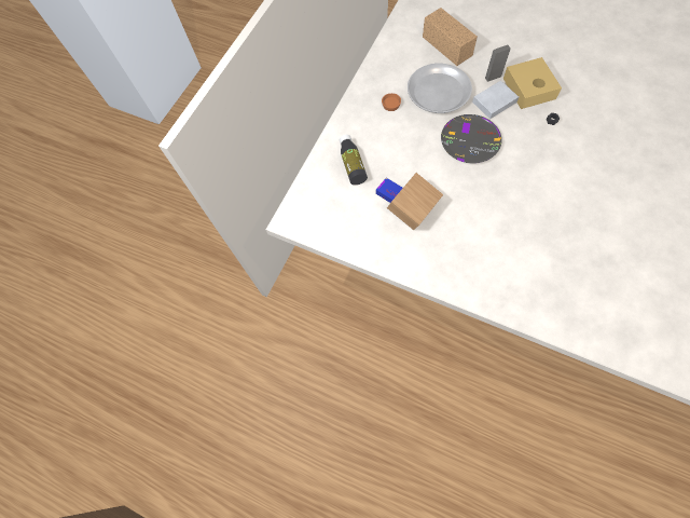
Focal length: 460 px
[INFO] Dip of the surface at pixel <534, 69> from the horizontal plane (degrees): 0 degrees
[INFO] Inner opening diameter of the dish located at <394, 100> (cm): 5 centimetres
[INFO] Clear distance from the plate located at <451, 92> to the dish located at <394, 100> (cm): 2 centimetres
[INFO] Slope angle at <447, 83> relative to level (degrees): 0 degrees
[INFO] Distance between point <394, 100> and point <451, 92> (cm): 15 centimetres
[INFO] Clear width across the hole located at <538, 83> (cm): 3 centimetres
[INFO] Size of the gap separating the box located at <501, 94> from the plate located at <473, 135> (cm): 1 centimetre
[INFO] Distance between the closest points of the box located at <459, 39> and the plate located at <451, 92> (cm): 2 centimetres
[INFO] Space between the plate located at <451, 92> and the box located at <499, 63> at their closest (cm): 5 centimetres
